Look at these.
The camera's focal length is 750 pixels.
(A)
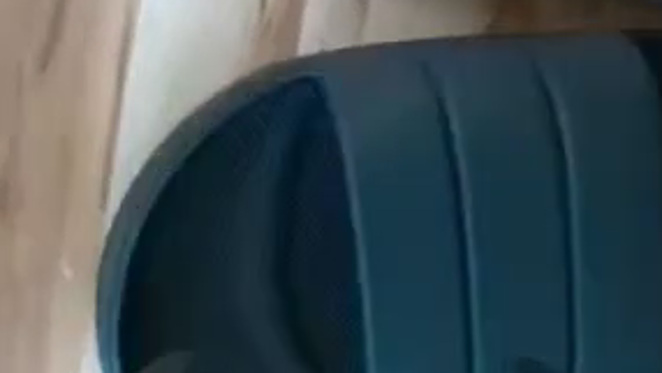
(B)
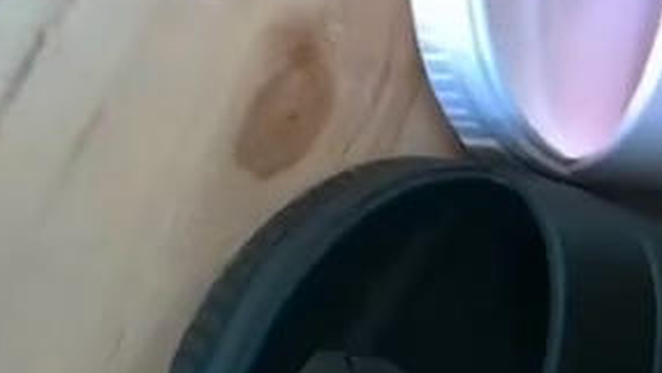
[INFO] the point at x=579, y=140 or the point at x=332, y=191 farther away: point at x=579, y=140
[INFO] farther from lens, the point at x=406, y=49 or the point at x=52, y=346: point at x=406, y=49
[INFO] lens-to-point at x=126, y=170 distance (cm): 13.0
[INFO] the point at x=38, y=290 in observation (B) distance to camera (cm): 12.0
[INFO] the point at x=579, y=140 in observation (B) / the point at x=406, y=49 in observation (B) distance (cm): 4.4
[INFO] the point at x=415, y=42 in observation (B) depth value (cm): 17.3
